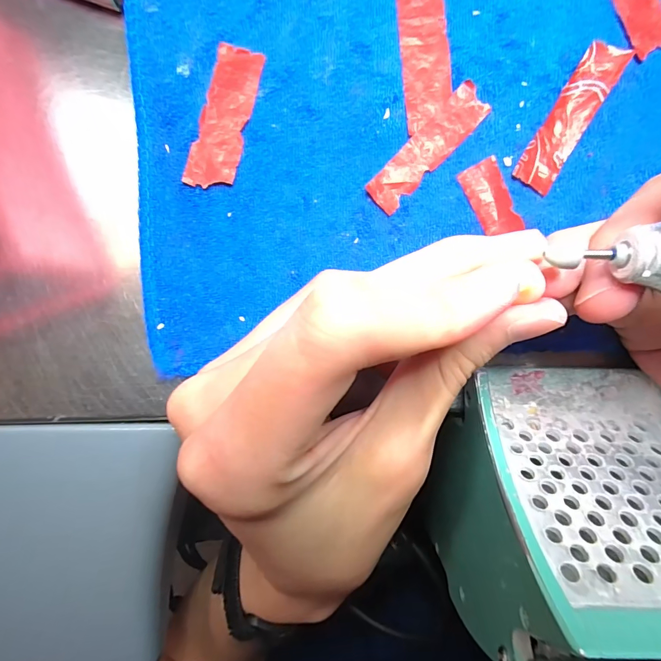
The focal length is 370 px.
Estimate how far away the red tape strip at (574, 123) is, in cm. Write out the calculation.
Endpoints: (614, 47), (526, 186)
True size ≈ 6.5 cm
Size in the image = √((614 − 526)² + (186 − 47)²) = 165 px
Depth = focal length × true size ÷ size in the image = 370 × 6.5 ÷ 165 = 14.6 cm
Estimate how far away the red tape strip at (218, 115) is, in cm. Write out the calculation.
Endpoints: (245, 48), (205, 189)
True size ≈ 6.0 cm
Size in the image = √((245 − 205)² + (189 − 48)²) = 147 px
Depth = focal length × true size ÷ size in the image = 370 × 6.0 ÷ 147 = 15.1 cm
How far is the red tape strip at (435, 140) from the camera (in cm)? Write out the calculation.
Endpoints: (477, 97), (375, 202)
True size ≈ 6.0 cm
Size in the image = √((477 − 375)² + (202 − 97)²) = 146 px
Depth = focal length × true size ÷ size in the image = 370 × 6.0 ÷ 146 = 15.2 cm
